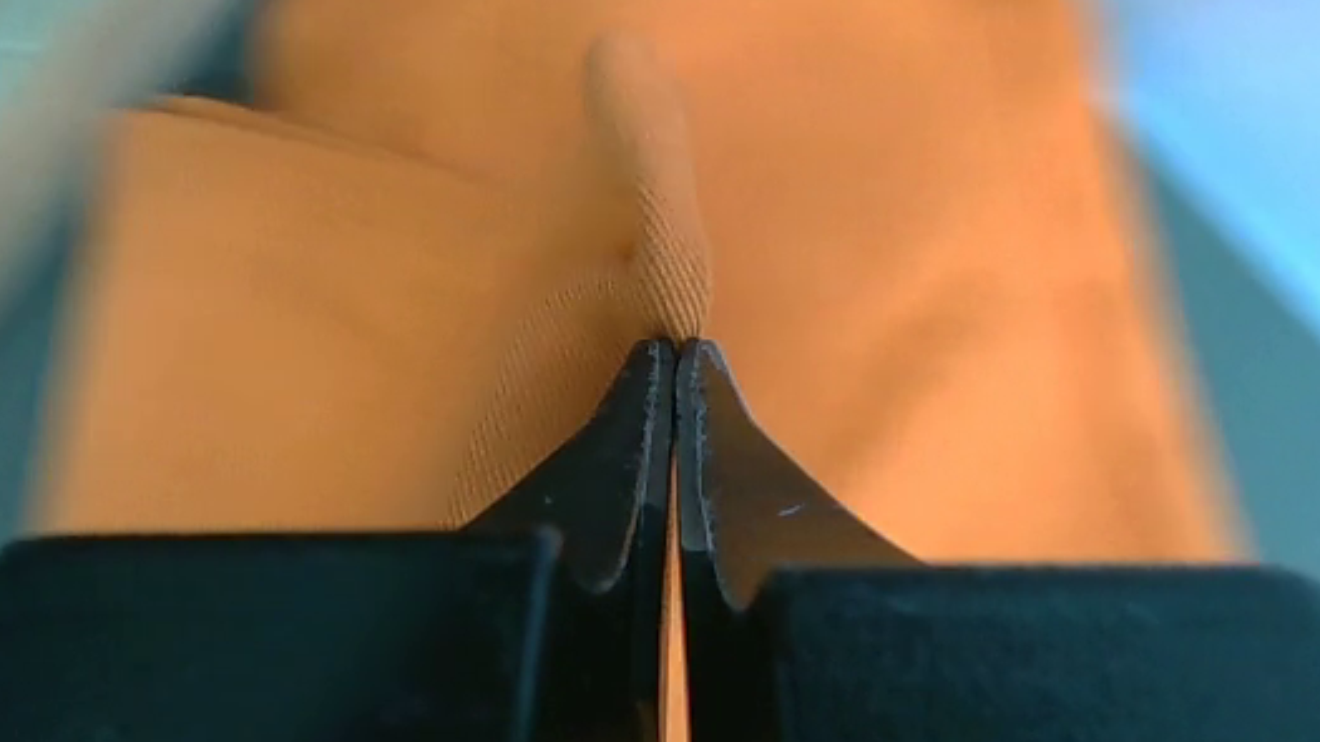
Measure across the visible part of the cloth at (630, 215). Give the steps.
Actual span: about 26.3 cm
Edges: (96, 215), (1135, 215)
Span in the image = 1135 - 96 = 1039 px
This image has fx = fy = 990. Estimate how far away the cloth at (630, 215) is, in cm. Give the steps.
Depth = focal length * actual span / span in the image = 990 * 26.3 / 1039 = 25.1 cm
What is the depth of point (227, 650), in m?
0.032
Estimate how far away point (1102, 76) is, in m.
0.282
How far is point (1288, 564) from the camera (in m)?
0.265
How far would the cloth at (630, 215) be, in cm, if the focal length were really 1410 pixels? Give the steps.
Depth = focal length * actual span / span in the image = 1410 * 26.3 / 1039 = 35.7 cm
